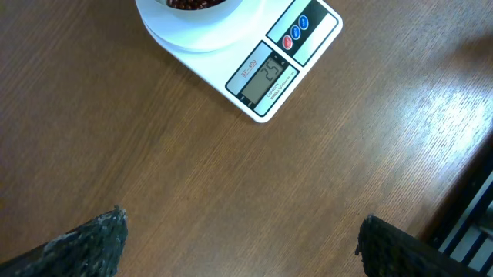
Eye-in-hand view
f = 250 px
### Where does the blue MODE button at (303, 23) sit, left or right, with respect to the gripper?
right

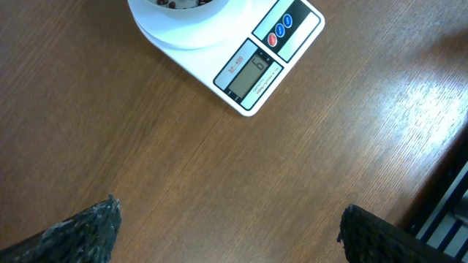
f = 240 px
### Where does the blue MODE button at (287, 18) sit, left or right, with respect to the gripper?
right

